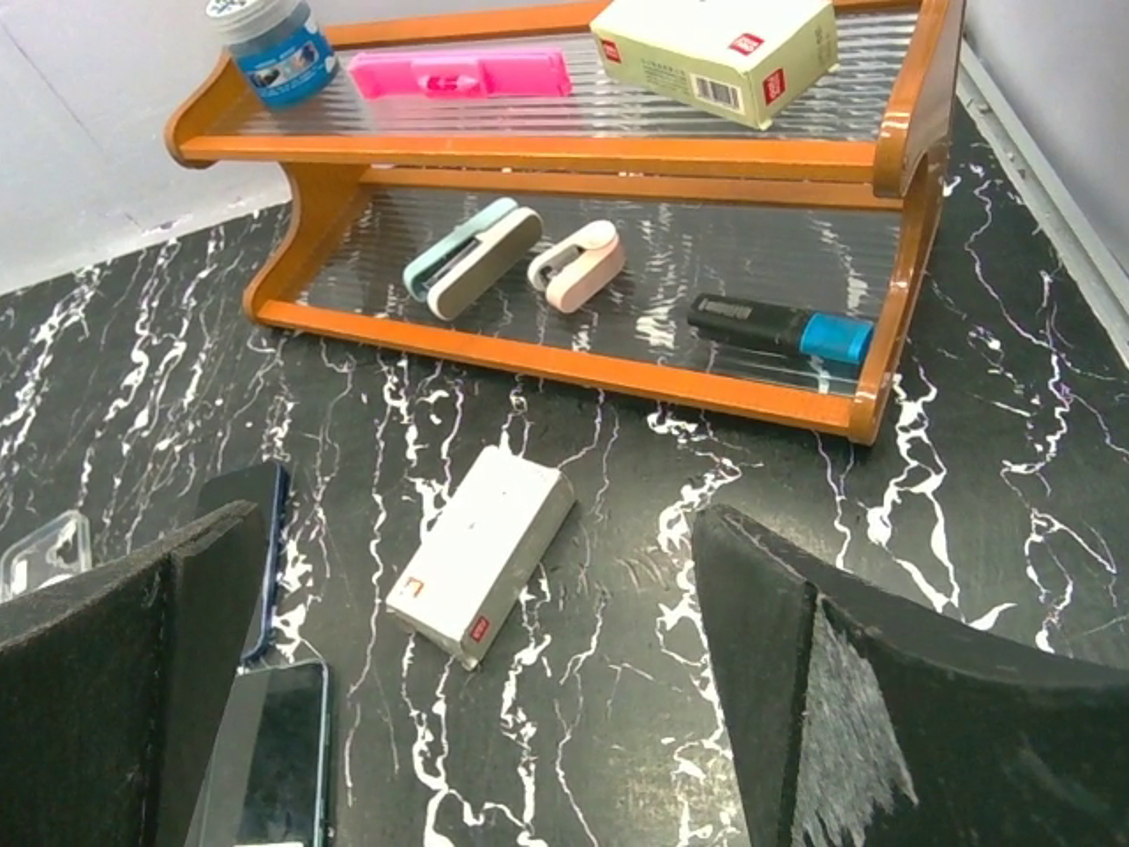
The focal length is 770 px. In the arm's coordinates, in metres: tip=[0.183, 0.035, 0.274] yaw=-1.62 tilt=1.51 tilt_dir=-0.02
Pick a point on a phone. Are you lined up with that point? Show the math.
Phone: pixel (261, 802)
Going straight down, the gripper lands at: (696, 791)
Error right in the picture ≈ -0.235 m
Error up in the picture ≈ 0.010 m
Picture right, in the arm's axes = (cos(yaw), sin(yaw)) = (cos(-1.62), sin(-1.62)) = (-0.049, -0.999)
Picture up, in the arm's axes = (-sin(yaw), cos(yaw)) = (0.999, -0.049)
Move = error right · picture right + error up · picture up = -0.235 · (-0.049, -0.999) + 0.010 · (0.999, -0.049) = (0.022, 0.234) m
Goal = tip + move = (0.183, 0.035) + (0.022, 0.234) = (0.205, 0.269) m
Length of the move = √(0.022² + 0.234²) = 0.235 m
Lined up (within 0.02 m)? 0.235 ≥ 0.02, so no
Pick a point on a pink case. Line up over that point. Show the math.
Pink case: pixel (521, 71)
Going straight down, the gripper lands at: (696, 791)
Error right in the picture ≈ -0.019 m
Error up in the picture ≈ 0.346 m
Picture right, in the arm's axes = (cos(yaw), sin(yaw)) = (cos(-1.62), sin(-1.62)) = (-0.049, -0.999)
Picture up, in the arm's axes = (-sin(yaw), cos(yaw)) = (0.999, -0.049)
Move = error right · picture right + error up · picture up = -0.019 · (-0.049, -0.999) + 0.346 · (0.999, -0.049) = (0.347, 0.002) m
Goal = tip + move = (0.183, 0.035) + (0.347, 0.002) = (0.530, 0.037) m
Length of the move = √(0.347² + 0.002²) = 0.347 m
Lined up before the move (within 0.02 m)? 0.347 ≥ 0.02, so no
